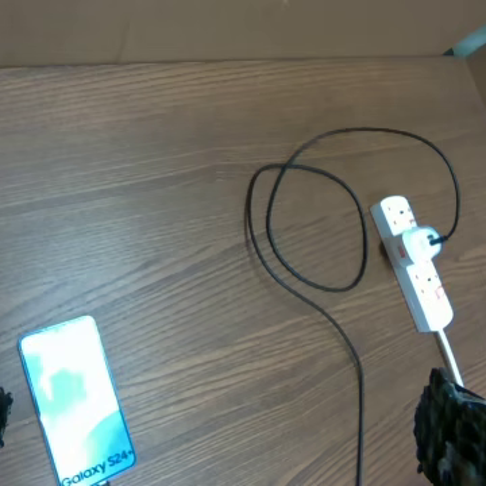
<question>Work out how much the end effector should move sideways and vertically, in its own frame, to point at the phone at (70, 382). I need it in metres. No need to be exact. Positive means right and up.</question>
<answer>-0.15, -0.25</answer>
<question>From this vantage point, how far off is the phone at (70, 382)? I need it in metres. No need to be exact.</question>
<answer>0.44</answer>
